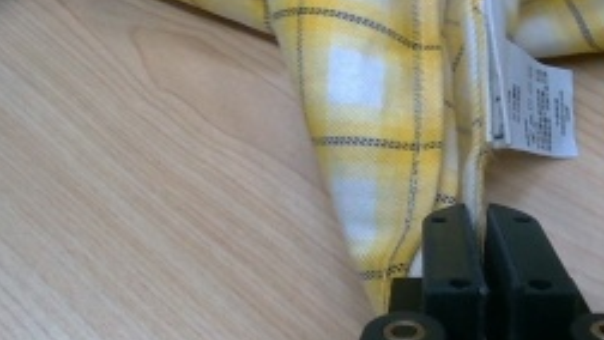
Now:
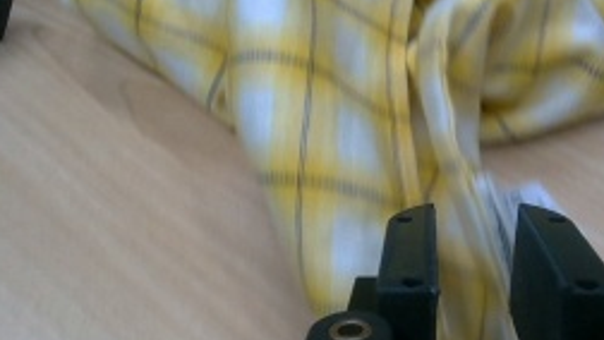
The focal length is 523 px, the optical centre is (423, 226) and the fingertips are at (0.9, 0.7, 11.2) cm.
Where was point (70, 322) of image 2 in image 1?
[80, 292]
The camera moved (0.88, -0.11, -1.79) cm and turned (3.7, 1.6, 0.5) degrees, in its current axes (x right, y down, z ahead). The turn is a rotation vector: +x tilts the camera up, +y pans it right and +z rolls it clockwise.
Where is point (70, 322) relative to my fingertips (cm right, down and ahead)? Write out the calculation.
In image 1: (80, 292)
Lens distortion: small
With the camera's turn undone = (80, 292) rotated by (-3.7, -1.6, -0.5) degrees = (56, 331)
Disparity in x = 56 - 70 = -14 px
Pixels from centre = 56 - 423 = -367 px
Depth = (focal length · move right - pixels from centre · move ahead) / disparity = (523 · 0.88 - (-367) · (-1.79)) / (-14) = (460.24 - 656.93) / (-14) = -196.69 / (-14) = 14.0 cm
Right of the camera = (x - centre x) · depth / focal length = (70 - 423) · 14.0 / 523 = -9.4 cm
Down from the camera = (y - centre y) · depth / focal length = (322 - 226) · 14.0 / 523 = 2.6 cm
Offset = (right, down, depth) - fingertips = (-9.4, 2.6, 14.0) - (0.9, 0.7, 11.2) = (-10.3, 1.9, 2.8) cm
Would closing now pinch that exact spot? no
